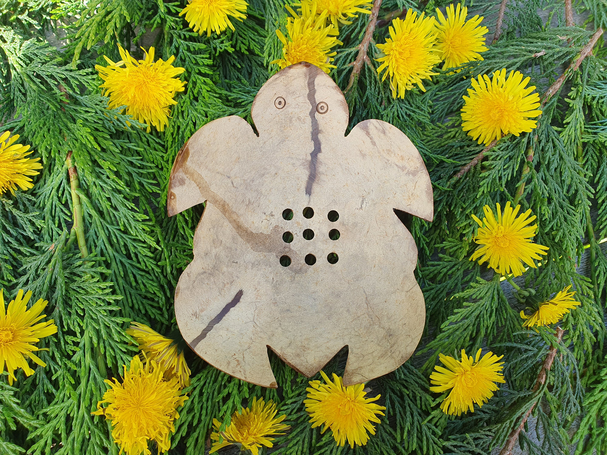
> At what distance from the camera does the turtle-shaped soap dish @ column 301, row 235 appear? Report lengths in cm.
Approximately 20.0 centimetres.
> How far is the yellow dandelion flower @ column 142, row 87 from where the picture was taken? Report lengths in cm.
Looks like 21.4 centimetres.
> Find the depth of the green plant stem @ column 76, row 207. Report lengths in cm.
Roughly 22.2 centimetres from the viewpoint.
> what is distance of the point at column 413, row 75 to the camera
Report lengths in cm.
22.4 centimetres.
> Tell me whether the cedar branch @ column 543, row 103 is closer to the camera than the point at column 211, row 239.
Nope.
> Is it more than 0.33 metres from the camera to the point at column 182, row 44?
Nope.
